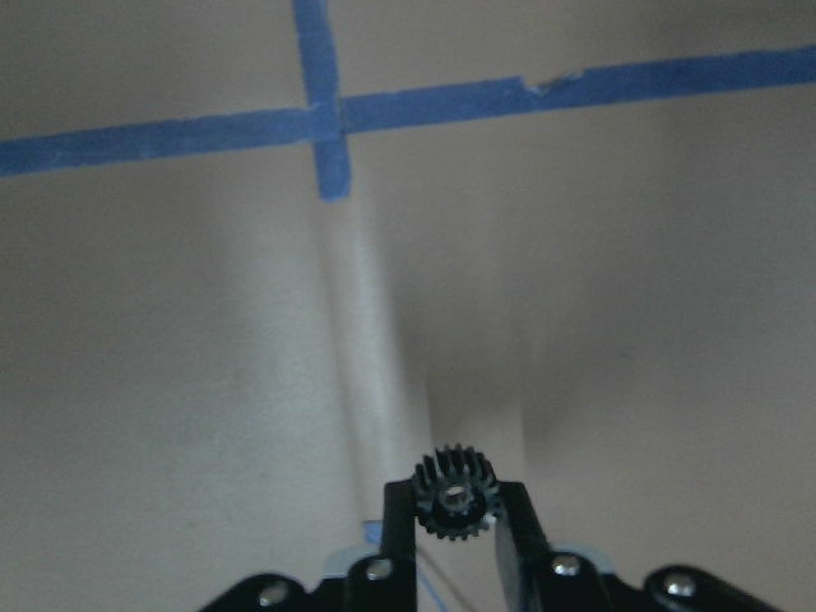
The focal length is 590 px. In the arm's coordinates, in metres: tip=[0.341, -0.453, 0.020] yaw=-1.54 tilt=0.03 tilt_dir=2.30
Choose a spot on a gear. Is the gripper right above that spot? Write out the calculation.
Gear: pixel (454, 481)
Where the gripper would land: (454, 519)
Offset right in the picture ≈ 0.000 m
Offset up in the picture ≈ 0.016 m
Picture right, in the arm's axes = (cos(yaw), sin(yaw)) = (cos(-1.54), sin(-1.54)) = (0.031, -1.000)
Picture up, in the arm's axes = (-sin(yaw), cos(yaw)) = (1.000, 0.031)
Move = offset right × picture right + offset up × picture up = 0.000 × (0.031, -1.000) + 0.016 × (1.000, 0.031) = (0.016, 0.000) m
Goal = tip + move = (0.341, -0.453) + (0.016, 0.000) = (0.357, -0.453) m
Length of the move = √(0.016² + 0.000²) = 0.016 m
Lined up (within 0.02 m)? 0.016 < 0.02, so yes
